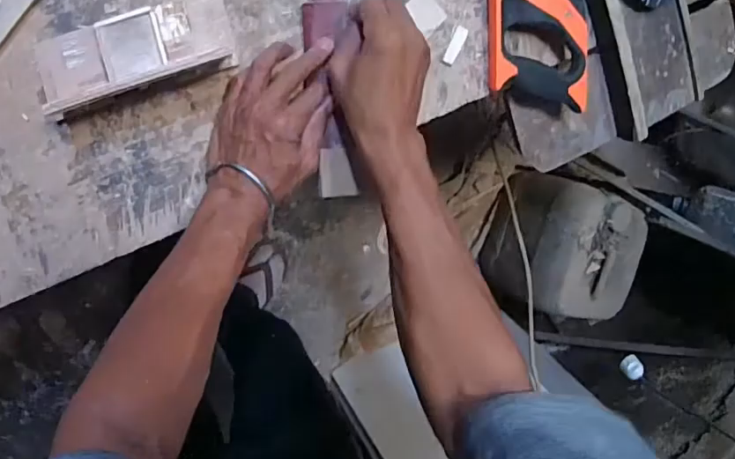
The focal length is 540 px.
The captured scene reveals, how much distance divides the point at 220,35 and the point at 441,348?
12.46 inches

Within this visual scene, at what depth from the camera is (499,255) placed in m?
1.319

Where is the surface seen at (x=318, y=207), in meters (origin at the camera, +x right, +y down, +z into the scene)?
(-0.115, -0.051, 1.280)

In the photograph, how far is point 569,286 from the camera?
1112 millimetres

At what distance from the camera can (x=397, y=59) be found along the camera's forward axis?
401 millimetres

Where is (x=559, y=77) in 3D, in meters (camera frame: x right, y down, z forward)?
(0.208, -0.156, 0.538)

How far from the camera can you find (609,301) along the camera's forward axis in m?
1.163

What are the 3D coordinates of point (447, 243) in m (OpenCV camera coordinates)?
(0.059, 0.011, 0.397)

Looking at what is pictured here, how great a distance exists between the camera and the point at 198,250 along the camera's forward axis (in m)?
0.391

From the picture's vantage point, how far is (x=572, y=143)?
24.10 inches

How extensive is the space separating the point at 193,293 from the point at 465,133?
40.01 inches

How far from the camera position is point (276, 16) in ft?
1.496

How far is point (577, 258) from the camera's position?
1098 millimetres

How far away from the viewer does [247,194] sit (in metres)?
0.442

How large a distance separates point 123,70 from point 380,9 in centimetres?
22.0
